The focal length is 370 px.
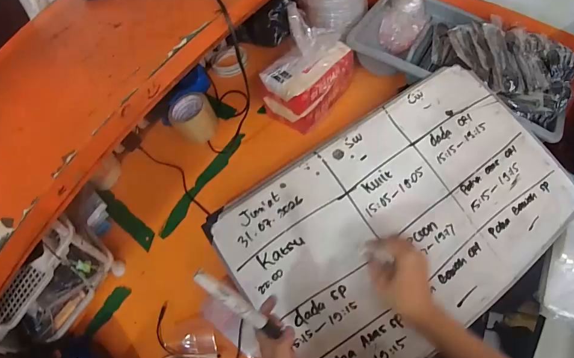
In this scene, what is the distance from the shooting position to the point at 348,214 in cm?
59.9

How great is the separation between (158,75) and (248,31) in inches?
25.37

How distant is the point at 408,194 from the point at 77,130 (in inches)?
19.60

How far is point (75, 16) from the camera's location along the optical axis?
505 mm

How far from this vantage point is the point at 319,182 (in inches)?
24.73

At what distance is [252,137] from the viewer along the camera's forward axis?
0.81 meters

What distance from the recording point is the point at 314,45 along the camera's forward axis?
71.0cm

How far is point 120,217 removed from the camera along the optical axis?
79.0cm

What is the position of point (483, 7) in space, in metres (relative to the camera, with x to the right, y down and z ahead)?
(0.469, -0.412, 0.732)

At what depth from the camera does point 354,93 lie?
2.695ft

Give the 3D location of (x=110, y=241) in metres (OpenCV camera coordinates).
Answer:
(-0.399, 0.145, 0.761)

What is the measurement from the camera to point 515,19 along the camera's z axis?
0.71 metres

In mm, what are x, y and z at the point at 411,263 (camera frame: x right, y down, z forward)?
(152, 107, 432)

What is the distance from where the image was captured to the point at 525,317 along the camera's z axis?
90.7 centimetres

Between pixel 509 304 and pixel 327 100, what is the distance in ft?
2.67
